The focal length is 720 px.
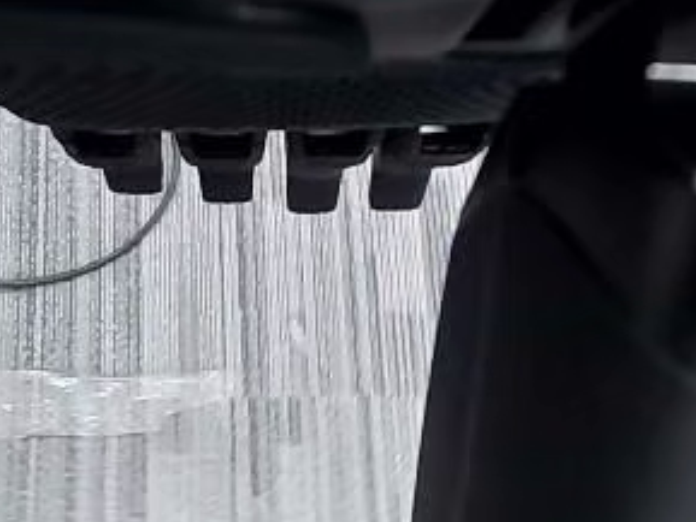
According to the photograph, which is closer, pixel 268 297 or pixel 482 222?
pixel 482 222

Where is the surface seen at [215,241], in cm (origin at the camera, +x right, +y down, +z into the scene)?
(-12.3, -1.7, 65.2)

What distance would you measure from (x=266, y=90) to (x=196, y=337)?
0.578 m

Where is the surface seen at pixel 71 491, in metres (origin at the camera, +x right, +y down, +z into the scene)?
(-0.224, 0.187, 0.557)

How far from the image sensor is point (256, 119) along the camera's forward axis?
3.24 inches

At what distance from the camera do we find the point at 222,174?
0.485 feet

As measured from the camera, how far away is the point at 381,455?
65.3cm

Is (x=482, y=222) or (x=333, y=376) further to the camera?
(x=333, y=376)

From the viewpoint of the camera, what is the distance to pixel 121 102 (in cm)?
7.5

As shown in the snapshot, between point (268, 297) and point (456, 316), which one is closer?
point (456, 316)

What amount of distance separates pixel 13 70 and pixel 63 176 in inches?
23.66

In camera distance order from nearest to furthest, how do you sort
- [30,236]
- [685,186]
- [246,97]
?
[685,186]
[246,97]
[30,236]

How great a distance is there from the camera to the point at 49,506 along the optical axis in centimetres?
54.9

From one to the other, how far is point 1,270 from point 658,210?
62.4cm

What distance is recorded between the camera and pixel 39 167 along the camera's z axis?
61.7 cm

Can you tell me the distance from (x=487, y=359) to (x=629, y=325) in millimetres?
12

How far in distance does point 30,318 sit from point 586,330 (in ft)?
1.994

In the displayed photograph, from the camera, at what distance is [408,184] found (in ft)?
0.459

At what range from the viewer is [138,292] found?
2.022 ft

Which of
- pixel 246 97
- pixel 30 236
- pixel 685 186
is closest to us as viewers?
pixel 685 186

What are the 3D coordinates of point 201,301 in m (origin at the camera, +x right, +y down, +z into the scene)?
(-0.132, 0.037, 0.633)

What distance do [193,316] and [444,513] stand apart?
58.8cm

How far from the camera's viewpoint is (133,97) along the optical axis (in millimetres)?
73
